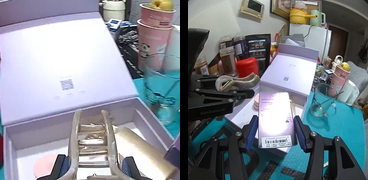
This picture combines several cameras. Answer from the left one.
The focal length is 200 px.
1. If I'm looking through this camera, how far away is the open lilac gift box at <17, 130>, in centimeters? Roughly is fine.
Roughly 28 centimeters.
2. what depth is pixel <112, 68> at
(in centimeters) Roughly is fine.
34 centimeters or so.
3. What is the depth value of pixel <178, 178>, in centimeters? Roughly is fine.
It's roughly 23 centimeters from the lens.
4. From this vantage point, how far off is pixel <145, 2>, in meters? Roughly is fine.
Maybe 0.82 meters.
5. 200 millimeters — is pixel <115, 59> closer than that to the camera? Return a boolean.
false
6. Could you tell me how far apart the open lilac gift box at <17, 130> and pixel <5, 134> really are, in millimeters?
My estimate is 23 millimeters.
